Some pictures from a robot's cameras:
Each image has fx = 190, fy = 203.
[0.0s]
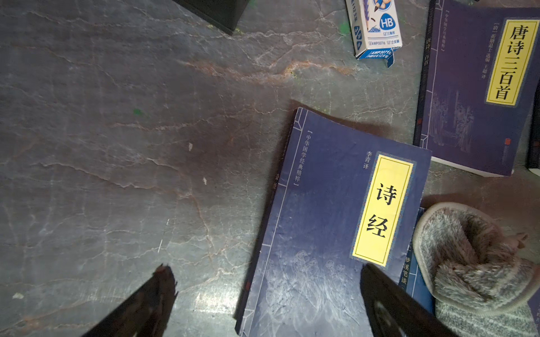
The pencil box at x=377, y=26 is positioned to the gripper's right.
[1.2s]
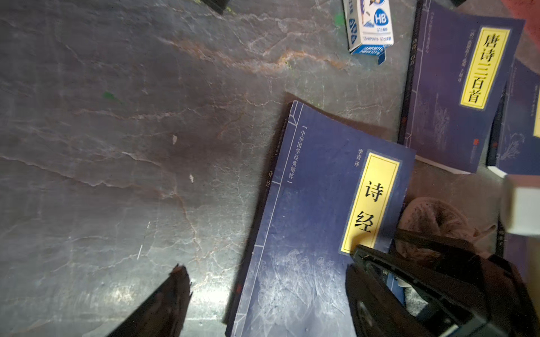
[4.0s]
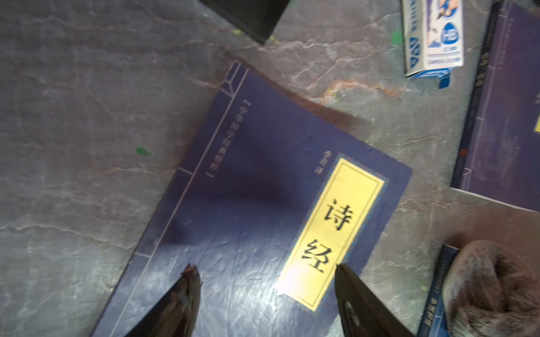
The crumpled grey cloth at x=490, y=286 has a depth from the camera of 19.4 cm.
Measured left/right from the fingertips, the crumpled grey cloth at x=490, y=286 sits 22.8 cm right.
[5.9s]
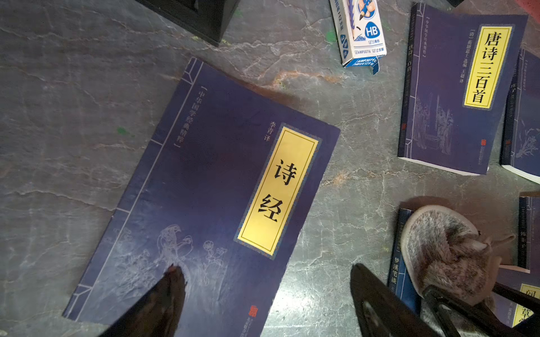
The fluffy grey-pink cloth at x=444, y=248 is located 23.8 cm from the end effector's fingertips.
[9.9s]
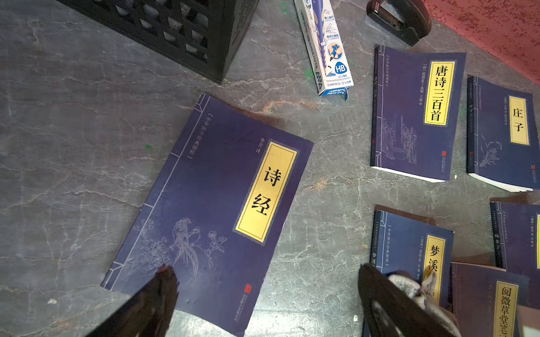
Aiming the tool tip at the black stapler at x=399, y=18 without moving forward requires 21.5 cm right and 15.2 cm up.
